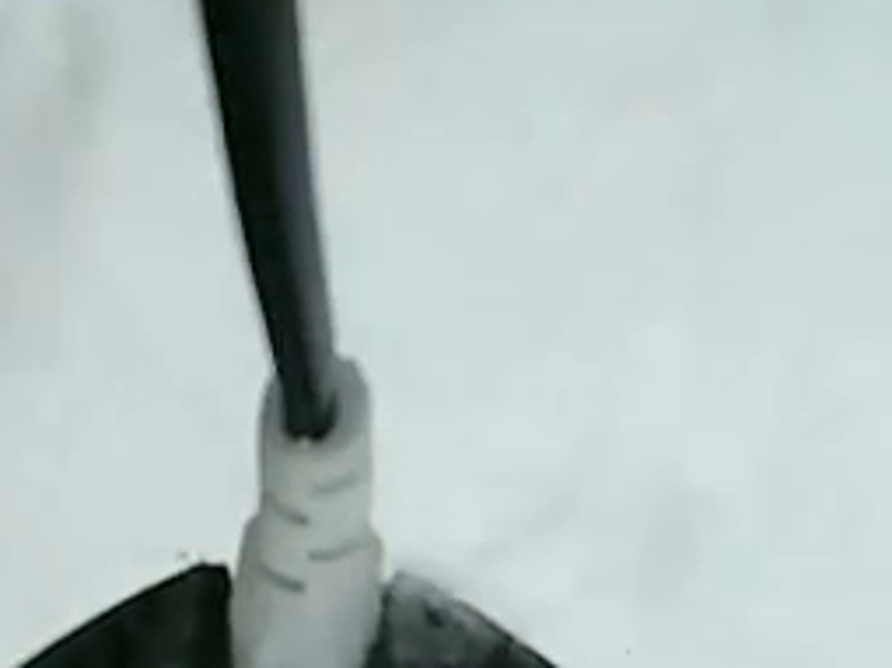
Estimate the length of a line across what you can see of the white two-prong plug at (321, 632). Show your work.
Physical span ≈ 1.1 cm
Endpoints: (234, 621), (376, 639)
Span in pixels = √((376 - 234)² + (639 - 621)²) = 143 px
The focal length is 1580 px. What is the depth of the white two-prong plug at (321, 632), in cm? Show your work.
Distance from the camera = focal length × physical span / span in pixels = 1580 × 1.1 / 143 = 12.2 cm
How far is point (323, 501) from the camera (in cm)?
11.8
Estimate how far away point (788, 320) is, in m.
0.182
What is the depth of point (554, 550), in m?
0.201
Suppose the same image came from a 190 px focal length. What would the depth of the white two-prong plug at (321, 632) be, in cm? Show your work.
Distance from the camera = focal length × physical span / span in pixels = 190 × 1.1 / 143 = 1.5 cm
